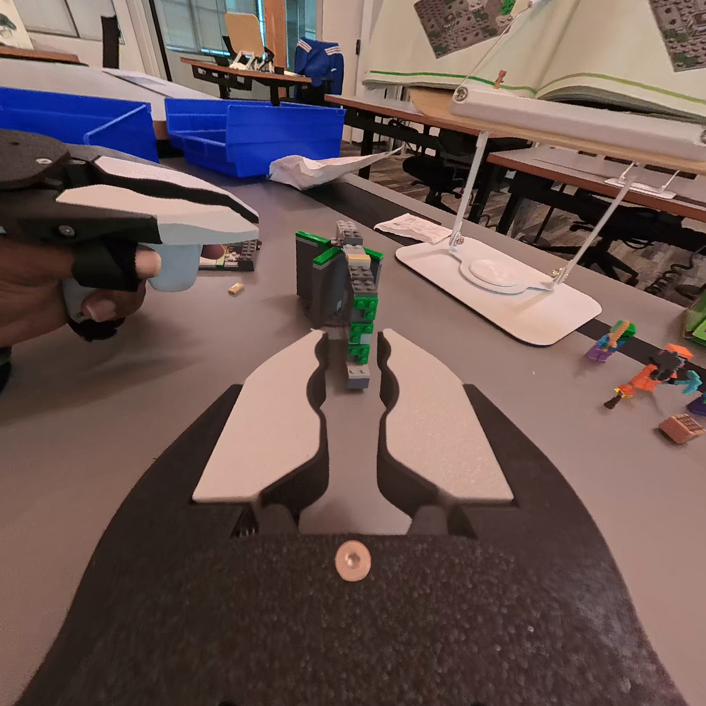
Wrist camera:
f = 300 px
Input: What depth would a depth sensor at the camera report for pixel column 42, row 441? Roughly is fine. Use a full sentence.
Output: The estimated depth of pixel column 42, row 441 from the camera is 0.17 metres.
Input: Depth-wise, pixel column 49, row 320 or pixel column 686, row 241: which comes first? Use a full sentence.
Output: Of pixel column 686, row 241 and pixel column 49, row 320, the one nearer the lens is pixel column 49, row 320.
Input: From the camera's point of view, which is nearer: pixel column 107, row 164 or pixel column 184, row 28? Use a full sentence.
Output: Of pixel column 107, row 164 and pixel column 184, row 28, nearest the camera position is pixel column 107, row 164.
